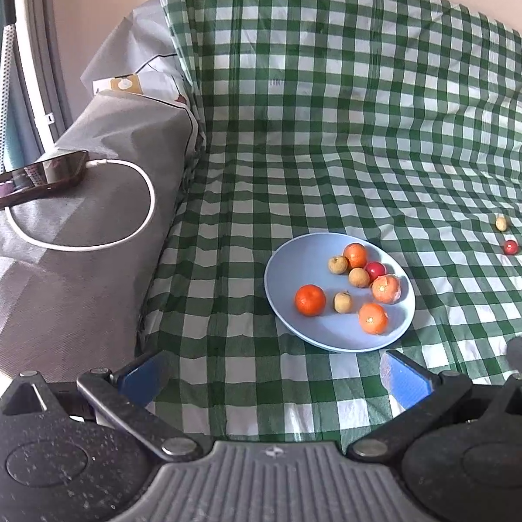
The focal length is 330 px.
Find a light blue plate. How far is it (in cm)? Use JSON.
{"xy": [298, 263], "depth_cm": 42.7}
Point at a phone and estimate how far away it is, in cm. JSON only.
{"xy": [36, 180], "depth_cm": 25.7}
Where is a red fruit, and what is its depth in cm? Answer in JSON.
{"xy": [373, 269], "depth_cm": 41.3}
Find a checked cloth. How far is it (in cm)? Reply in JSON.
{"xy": [386, 115], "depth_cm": 62.8}
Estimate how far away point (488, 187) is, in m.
0.63
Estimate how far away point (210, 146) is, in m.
0.63
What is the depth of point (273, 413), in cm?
29.8
